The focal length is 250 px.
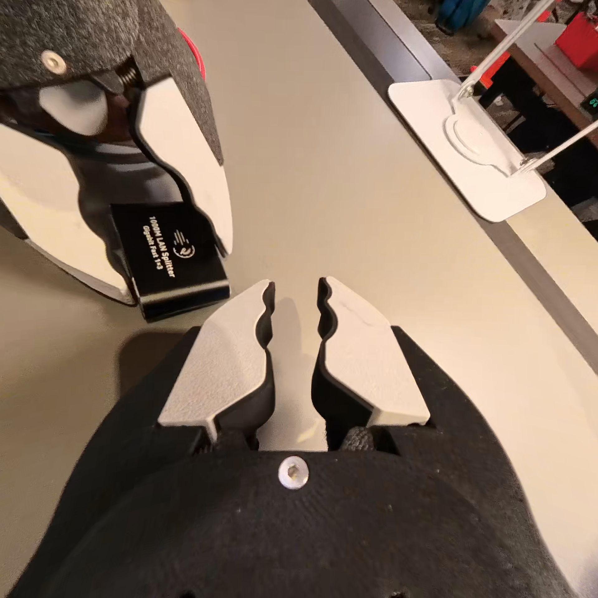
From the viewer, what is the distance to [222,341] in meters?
0.087

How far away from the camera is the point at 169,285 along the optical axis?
148mm

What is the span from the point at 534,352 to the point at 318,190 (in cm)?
26.2

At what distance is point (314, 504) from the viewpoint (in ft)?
0.149

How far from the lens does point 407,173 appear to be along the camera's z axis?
284mm

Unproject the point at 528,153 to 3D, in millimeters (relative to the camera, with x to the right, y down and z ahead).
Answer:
(1221, -775, 1336)

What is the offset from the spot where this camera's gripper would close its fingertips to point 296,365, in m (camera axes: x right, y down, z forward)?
(0.000, 0.056, 0.033)

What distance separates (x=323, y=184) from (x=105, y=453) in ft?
0.809

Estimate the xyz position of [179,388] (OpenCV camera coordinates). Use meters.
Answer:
(-0.034, 0.025, 0.071)

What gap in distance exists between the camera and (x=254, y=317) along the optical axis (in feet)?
0.322

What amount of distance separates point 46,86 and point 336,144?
0.773 feet

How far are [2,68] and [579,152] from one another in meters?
1.710

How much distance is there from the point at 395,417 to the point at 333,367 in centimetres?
2.1

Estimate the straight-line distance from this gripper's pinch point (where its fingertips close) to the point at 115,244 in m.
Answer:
0.129

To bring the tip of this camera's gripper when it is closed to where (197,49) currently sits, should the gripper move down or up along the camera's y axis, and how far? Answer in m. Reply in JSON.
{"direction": "up", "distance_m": 0.247}

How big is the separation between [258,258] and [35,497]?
0.176 m

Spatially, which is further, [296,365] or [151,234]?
[296,365]

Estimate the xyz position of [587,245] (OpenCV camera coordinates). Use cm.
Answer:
(38.9, -7.2, 33.8)

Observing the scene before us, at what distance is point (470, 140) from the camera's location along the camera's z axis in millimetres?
326

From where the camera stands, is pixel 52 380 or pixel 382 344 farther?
pixel 52 380

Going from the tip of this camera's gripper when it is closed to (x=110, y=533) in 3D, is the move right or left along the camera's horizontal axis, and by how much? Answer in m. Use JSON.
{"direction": "left", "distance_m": 0.031}

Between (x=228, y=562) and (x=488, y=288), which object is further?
(x=488, y=288)

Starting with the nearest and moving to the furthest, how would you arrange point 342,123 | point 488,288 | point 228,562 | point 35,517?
1. point 228,562
2. point 35,517
3. point 488,288
4. point 342,123

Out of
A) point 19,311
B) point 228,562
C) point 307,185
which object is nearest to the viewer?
point 228,562

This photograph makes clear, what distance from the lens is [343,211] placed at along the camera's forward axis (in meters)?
0.239

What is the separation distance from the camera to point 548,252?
30.8 centimetres

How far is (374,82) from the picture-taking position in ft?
1.077
